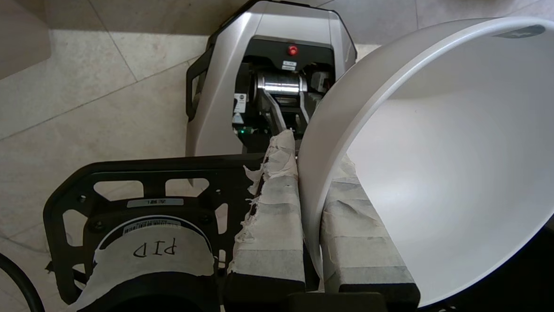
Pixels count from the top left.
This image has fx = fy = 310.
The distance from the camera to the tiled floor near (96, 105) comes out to 1.039 m.
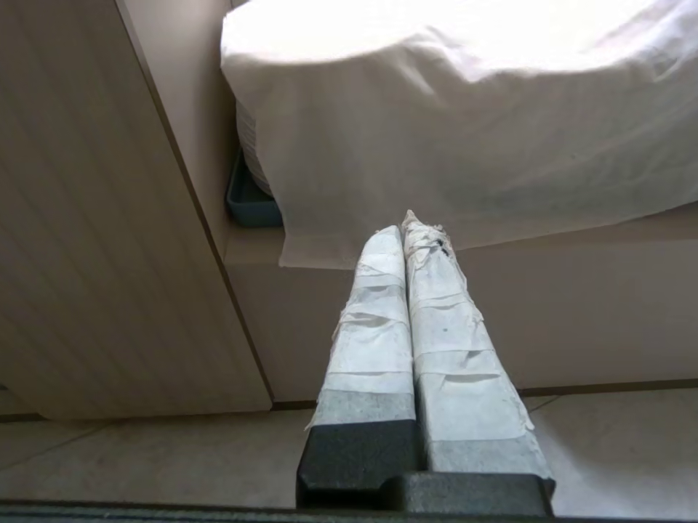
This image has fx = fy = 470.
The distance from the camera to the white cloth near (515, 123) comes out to 0.498 m.
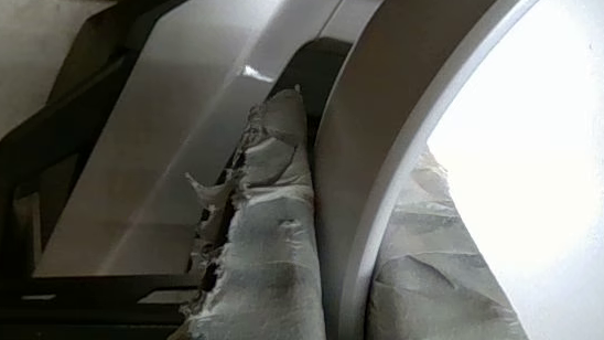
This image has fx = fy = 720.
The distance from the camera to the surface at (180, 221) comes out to 0.490 m.
